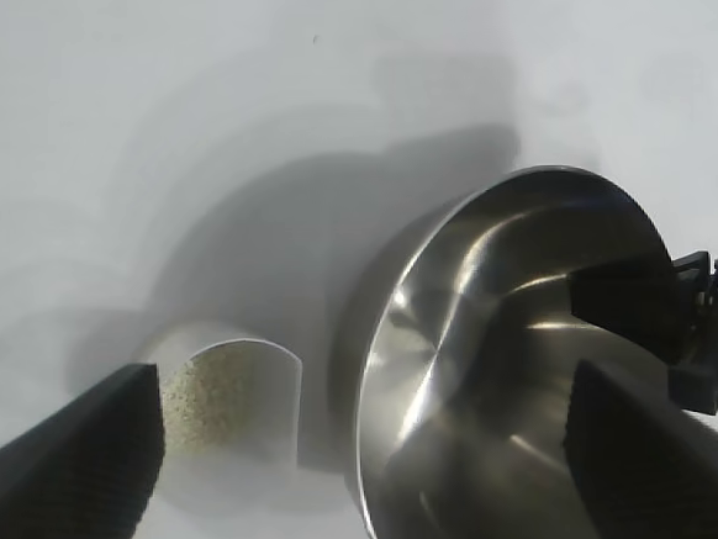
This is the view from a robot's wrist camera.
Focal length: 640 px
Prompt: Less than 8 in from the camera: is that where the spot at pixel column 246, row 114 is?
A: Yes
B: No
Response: B

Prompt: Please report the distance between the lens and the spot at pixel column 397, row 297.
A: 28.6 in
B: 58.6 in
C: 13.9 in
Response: C

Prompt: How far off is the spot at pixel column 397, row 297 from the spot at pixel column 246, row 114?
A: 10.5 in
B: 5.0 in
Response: B

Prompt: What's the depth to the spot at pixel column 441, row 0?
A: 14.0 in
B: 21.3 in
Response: A

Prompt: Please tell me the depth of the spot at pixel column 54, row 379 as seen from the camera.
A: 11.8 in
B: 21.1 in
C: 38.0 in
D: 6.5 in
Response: A

